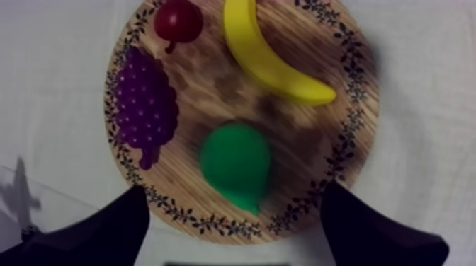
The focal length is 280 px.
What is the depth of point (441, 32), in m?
0.211
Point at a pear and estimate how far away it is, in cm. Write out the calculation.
Location: (234, 164)
Endpoints: (224, 197), (248, 125)
Apparent size = sqrt((248 - 224)^2 + (197 - 125)^2) = 76 px
Real size: about 6.4 cm
Depth = focal length * real size / apparent size = 280 * 6.4 / 76 = 23.6 cm
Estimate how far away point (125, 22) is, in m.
0.301
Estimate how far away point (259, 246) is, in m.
0.278
